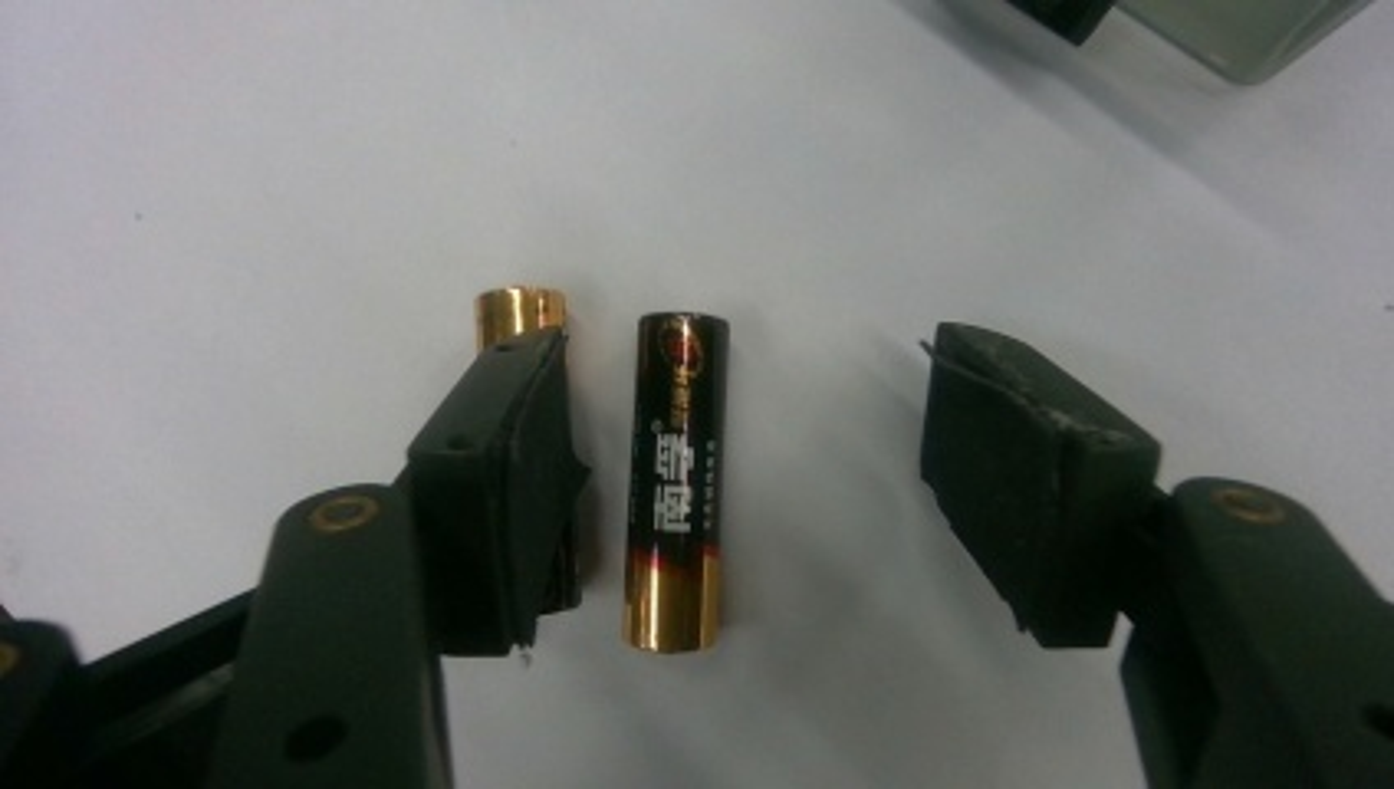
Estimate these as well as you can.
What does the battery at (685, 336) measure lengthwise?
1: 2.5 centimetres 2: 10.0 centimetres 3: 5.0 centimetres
3
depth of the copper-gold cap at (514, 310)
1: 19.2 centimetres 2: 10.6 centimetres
2
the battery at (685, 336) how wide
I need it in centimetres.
1.3 centimetres
